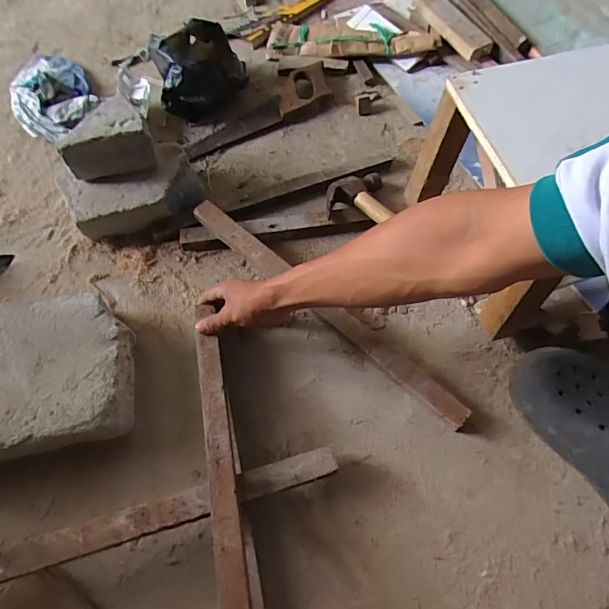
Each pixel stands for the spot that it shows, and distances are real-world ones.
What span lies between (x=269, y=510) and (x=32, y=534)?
0.948ft

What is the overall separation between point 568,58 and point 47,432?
80.0 centimetres

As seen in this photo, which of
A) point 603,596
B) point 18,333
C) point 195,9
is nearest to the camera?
point 603,596

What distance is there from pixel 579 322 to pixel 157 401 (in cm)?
59.3

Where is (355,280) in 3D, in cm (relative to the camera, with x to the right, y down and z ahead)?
(4.9, -2.3, 40.9)

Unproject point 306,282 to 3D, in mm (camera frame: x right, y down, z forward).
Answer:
(2, -23, 461)

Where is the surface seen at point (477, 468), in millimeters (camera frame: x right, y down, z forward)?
(216, 206, 535)

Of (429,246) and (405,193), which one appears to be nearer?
(429,246)

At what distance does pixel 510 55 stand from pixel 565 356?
0.650 m

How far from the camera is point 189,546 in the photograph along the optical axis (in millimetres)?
505

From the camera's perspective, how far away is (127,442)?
561mm

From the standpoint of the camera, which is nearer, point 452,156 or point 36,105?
point 452,156

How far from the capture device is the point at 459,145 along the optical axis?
1.974ft

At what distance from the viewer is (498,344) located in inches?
23.89

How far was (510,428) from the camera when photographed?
55.6cm

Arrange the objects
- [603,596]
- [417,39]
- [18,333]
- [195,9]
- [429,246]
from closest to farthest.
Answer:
1. [429,246]
2. [603,596]
3. [18,333]
4. [417,39]
5. [195,9]

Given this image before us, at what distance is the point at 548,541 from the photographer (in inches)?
19.50

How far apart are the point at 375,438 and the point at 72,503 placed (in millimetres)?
388

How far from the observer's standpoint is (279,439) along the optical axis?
55.4 cm

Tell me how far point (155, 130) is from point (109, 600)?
74.2cm

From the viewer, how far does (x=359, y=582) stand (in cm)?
48.4

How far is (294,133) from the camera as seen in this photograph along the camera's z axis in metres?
0.811

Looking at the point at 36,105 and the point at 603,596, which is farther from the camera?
the point at 36,105
